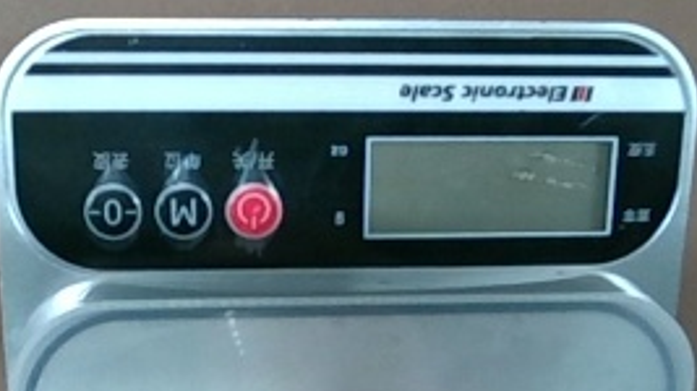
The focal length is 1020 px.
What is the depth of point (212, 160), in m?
0.208
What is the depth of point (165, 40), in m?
0.201
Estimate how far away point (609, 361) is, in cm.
21.1
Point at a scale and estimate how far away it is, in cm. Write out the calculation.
Position in the image: (267, 220)
Edges: (7, 373), (680, 333)
Span in pixels = sqrt((680 - 7)^2 + (373 - 333)^2) = 674 px
Actual span: about 13.9 cm
Distance = focal length * actual span / span in pixels = 1020 * 13.9 / 674 = 21.0 cm
